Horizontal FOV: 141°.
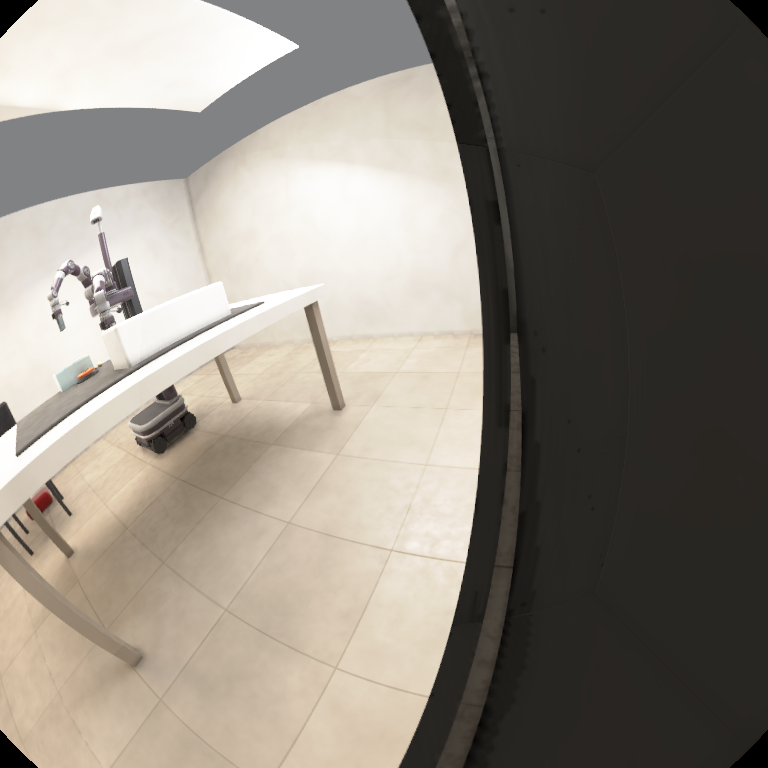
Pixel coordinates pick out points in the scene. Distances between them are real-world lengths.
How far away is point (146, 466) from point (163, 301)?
2.124m

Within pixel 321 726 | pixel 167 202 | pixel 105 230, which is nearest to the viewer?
pixel 321 726

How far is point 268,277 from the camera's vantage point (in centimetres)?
310.7

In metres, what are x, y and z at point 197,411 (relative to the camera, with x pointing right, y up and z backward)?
(-1.562, -0.230, -2.283)

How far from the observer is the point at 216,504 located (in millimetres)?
1278

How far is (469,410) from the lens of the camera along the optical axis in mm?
1627

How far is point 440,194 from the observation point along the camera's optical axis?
7.037 ft

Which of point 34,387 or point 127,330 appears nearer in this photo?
point 127,330

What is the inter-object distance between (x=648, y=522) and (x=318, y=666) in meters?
0.954

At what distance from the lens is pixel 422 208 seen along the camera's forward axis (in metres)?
2.254

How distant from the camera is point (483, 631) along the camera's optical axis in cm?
63.7

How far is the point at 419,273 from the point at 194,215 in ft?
9.800

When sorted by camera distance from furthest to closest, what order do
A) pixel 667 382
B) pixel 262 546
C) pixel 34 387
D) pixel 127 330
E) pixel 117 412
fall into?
pixel 34 387
pixel 262 546
pixel 127 330
pixel 117 412
pixel 667 382

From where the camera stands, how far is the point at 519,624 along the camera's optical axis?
35.1 cm

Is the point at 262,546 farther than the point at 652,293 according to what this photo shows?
Yes

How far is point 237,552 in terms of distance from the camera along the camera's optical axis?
3.331 feet

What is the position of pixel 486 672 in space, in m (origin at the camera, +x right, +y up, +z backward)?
(0.263, -0.741, -0.524)

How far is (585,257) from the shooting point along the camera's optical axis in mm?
170

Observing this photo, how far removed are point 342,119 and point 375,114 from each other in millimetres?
313

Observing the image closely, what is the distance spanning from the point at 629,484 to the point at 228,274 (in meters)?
3.991

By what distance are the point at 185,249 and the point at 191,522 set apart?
10.909ft

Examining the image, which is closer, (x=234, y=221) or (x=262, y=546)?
(x=262, y=546)

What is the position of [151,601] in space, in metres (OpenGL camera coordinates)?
(-0.921, -0.862, -0.771)
